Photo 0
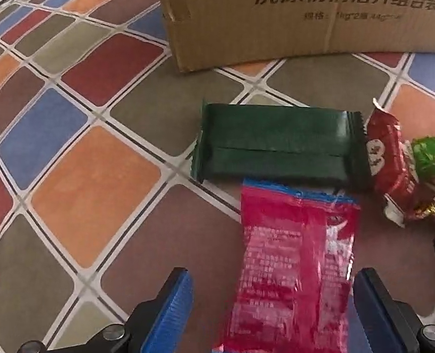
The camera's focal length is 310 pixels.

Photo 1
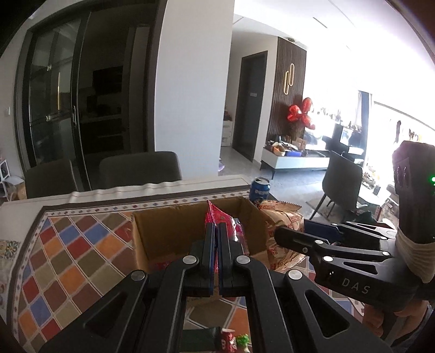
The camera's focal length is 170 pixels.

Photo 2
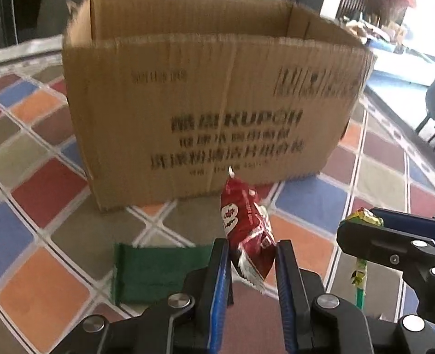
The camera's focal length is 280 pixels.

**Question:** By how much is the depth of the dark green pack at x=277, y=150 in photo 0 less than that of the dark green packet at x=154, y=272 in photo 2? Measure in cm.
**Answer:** 4.6 centimeters

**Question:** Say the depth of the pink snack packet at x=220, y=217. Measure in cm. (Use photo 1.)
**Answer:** around 13.5 centimeters

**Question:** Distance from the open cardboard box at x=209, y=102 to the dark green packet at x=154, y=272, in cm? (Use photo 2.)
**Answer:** around 12.6 centimeters

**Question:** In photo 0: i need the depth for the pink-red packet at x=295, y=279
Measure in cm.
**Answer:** around 11.1 centimeters

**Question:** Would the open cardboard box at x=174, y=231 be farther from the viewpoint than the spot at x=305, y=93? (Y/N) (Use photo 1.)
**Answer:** N

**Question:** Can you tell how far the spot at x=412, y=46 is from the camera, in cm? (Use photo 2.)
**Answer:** around 237.0 centimeters

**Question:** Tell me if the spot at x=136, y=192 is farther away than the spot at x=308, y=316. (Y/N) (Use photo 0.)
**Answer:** Y

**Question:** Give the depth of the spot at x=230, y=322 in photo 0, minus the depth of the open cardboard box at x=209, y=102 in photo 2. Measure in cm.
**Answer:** -7.4 centimeters

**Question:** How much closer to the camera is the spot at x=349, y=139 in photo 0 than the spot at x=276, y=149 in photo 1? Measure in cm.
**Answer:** 213.0 centimeters

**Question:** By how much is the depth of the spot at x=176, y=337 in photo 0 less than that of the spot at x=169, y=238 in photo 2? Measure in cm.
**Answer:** 13.7 centimeters

